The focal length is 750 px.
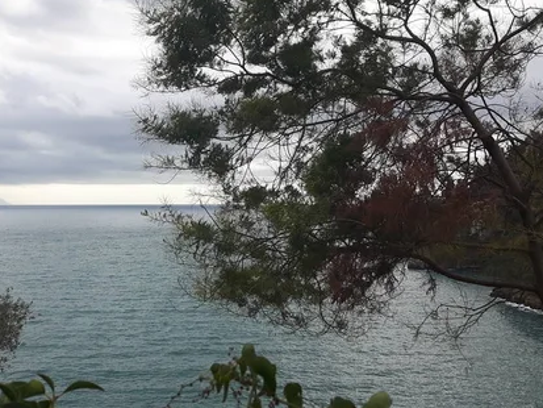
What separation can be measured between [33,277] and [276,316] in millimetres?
60824

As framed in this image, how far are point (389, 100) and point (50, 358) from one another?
92.4ft

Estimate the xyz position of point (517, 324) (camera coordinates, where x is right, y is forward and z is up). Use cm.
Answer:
(1263, 3972, -619)

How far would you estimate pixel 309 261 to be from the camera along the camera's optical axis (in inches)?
249

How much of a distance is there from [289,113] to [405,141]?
131 cm

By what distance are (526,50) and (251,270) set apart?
341 cm

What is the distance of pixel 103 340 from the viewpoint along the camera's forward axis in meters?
35.9

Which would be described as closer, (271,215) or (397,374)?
(271,215)

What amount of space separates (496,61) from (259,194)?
2643mm

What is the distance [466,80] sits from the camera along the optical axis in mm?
6834

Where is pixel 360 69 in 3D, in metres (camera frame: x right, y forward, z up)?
(0.84, 7.14, 1.27)

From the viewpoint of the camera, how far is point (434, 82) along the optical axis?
717cm

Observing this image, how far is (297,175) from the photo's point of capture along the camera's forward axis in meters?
6.91

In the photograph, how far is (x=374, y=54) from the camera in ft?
23.8

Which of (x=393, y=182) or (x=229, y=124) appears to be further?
(x=229, y=124)

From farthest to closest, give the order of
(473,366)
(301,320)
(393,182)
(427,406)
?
(473,366) > (427,406) > (301,320) > (393,182)

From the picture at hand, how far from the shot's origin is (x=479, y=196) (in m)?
6.02

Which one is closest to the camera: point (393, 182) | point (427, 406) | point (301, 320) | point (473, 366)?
point (393, 182)

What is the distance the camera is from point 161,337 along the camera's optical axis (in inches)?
1419

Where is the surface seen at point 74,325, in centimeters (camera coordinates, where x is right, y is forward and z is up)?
(-1057, 3988, -653)

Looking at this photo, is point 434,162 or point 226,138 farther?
point 226,138

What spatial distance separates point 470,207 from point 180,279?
3.22 m

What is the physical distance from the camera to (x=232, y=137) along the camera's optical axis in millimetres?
7326
